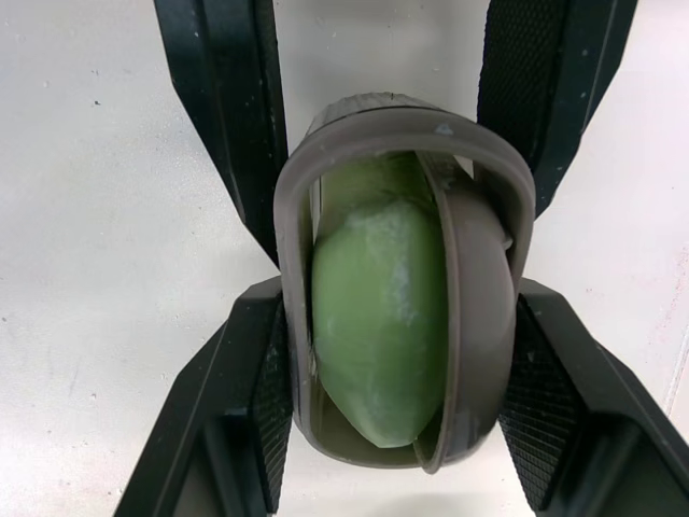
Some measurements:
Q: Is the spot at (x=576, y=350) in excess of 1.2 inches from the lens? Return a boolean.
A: true
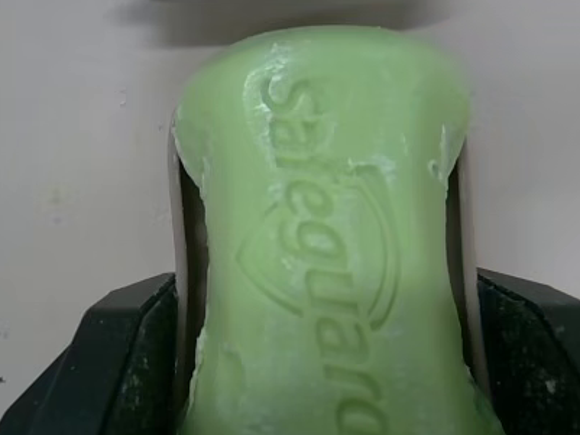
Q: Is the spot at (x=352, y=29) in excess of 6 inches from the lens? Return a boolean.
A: false
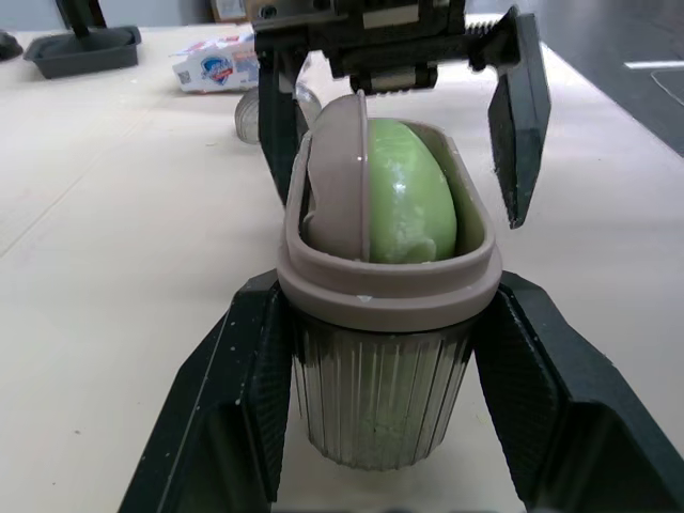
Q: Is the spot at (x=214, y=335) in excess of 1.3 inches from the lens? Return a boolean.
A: true
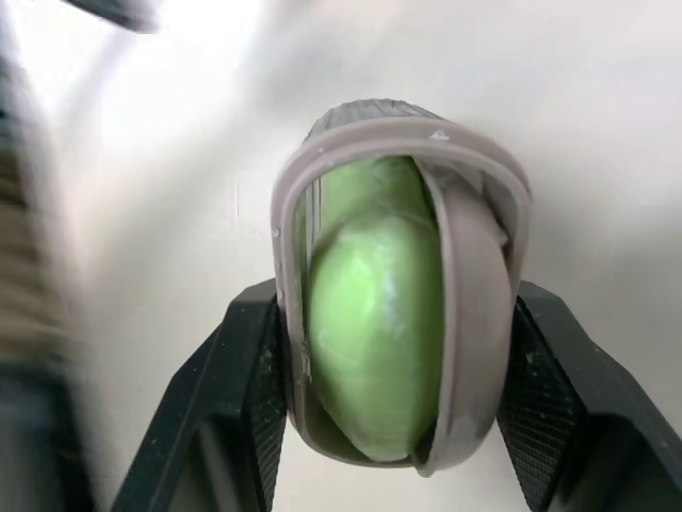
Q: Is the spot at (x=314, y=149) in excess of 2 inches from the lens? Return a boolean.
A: true
